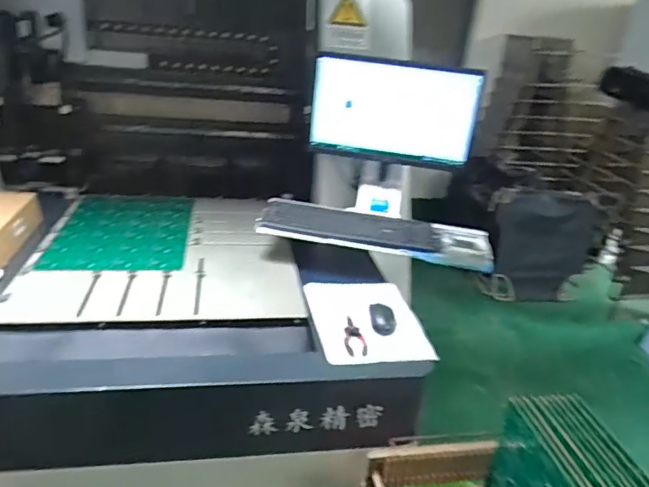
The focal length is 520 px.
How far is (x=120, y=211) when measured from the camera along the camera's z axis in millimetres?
1605

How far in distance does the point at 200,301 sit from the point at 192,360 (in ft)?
0.60

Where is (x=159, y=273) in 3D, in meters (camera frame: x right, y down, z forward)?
(-0.398, 0.071, 1.249)

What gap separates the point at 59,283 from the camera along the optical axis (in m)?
1.16

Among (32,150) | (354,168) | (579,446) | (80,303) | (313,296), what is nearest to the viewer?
(579,446)

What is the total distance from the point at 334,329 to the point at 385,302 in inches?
6.88

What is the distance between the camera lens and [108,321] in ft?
3.48

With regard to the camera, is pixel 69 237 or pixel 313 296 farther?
pixel 69 237

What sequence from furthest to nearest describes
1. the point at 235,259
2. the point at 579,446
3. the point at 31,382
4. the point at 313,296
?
the point at 235,259
the point at 313,296
the point at 31,382
the point at 579,446

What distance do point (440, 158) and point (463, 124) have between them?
105mm

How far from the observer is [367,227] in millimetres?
1393

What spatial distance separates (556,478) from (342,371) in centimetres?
40.5

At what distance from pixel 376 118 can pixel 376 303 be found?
0.51 meters

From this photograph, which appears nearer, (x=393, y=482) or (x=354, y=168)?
(x=393, y=482)

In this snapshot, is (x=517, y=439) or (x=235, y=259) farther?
(x=235, y=259)

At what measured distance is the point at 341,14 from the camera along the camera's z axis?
65.22 inches

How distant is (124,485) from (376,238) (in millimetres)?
857

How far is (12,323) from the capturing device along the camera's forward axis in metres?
1.03

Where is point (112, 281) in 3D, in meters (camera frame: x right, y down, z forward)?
(-0.487, 0.087, 1.187)

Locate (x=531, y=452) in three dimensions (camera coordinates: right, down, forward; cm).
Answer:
(34.3, 34.5, 85.5)

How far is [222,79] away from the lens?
200.9cm

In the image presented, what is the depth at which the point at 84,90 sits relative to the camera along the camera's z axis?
6.039ft

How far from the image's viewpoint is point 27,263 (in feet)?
4.08
